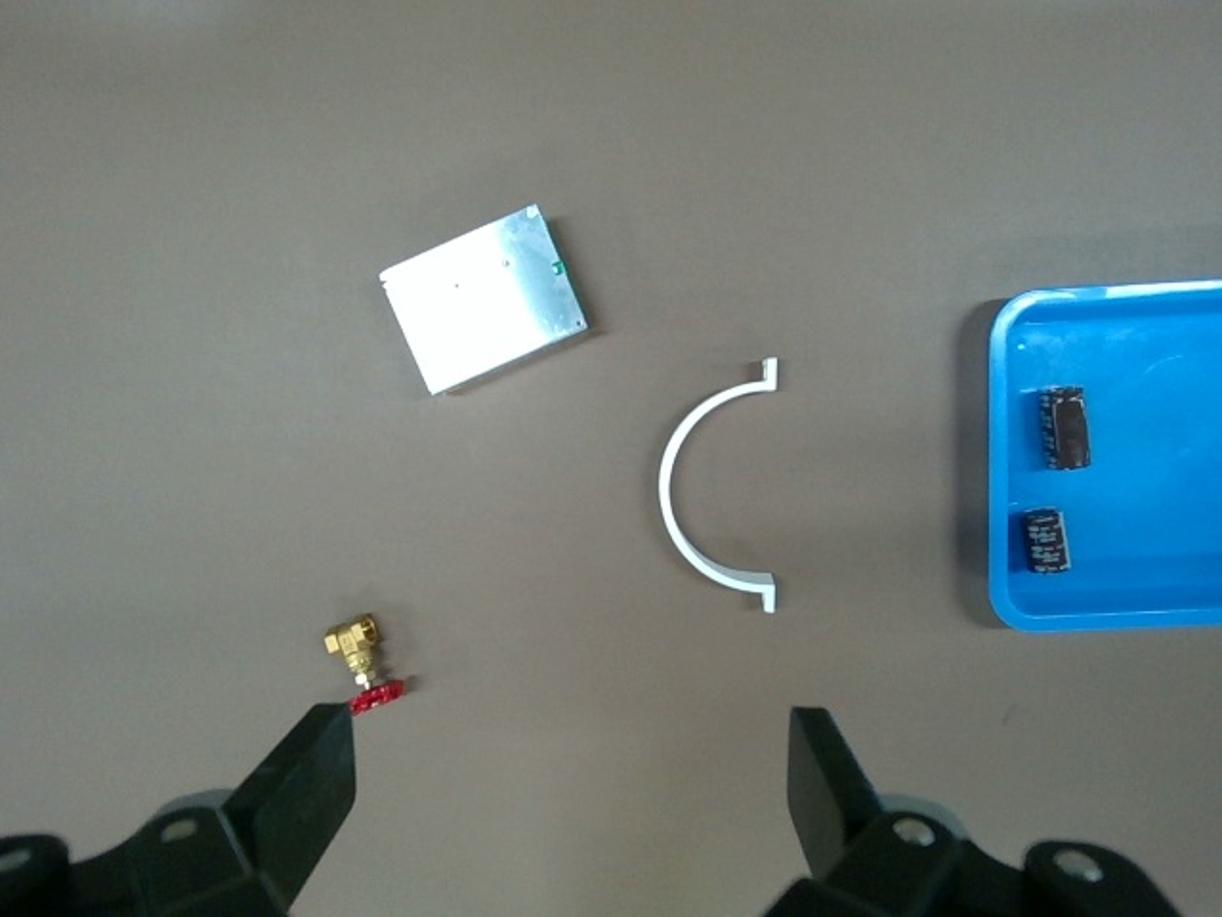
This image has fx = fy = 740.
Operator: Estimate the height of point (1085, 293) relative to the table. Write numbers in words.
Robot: three centimetres
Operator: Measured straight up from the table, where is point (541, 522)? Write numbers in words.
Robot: zero centimetres
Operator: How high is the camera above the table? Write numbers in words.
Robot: sixty centimetres
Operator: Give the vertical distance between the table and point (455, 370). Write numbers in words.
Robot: four centimetres
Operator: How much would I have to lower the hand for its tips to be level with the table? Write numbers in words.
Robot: forty-four centimetres
